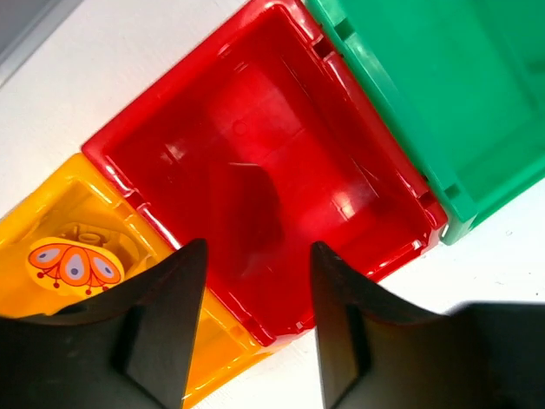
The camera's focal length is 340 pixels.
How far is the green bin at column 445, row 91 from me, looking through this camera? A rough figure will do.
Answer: Approximately 22 cm
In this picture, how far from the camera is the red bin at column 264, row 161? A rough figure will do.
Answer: Approximately 23 cm
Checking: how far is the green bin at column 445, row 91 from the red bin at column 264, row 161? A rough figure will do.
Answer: Approximately 13 cm
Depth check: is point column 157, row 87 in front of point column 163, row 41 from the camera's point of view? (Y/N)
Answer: Y
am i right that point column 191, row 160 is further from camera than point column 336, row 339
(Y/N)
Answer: Y
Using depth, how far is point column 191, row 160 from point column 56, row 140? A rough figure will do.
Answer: Approximately 9 cm
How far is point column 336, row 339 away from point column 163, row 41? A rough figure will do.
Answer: Approximately 20 cm
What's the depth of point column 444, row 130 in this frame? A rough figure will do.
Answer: Approximately 23 cm
